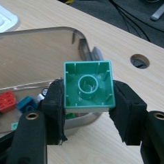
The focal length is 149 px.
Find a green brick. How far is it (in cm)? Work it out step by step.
Position in the image: (88, 85)
Edges: (88, 61), (89, 111)
Size in pixels = √((89 - 88)² + (111 - 61)²) = 50 px
True size ≈ 3.3 cm
Depth = focal length · true size / size in pixels = 149 · 3.3 / 50 = 9.8 cm
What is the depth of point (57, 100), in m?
0.075
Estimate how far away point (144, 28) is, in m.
1.429
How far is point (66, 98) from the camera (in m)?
0.092
